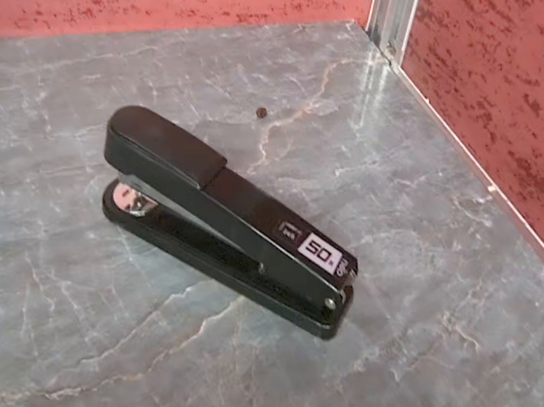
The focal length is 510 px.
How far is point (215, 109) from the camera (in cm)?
38.7
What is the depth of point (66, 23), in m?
0.46
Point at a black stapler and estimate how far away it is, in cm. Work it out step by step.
Location: (228, 220)
Edges: (104, 150), (353, 296)
Size in the image = sqrt((353 - 104)^2 + (296 - 150)^2) = 289 px
Physical size ≈ 14.6 cm
Distance from the camera = focal length * physical size / size in the image = 510 * 14.6 / 289 = 25.8 cm
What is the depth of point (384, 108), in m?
0.41
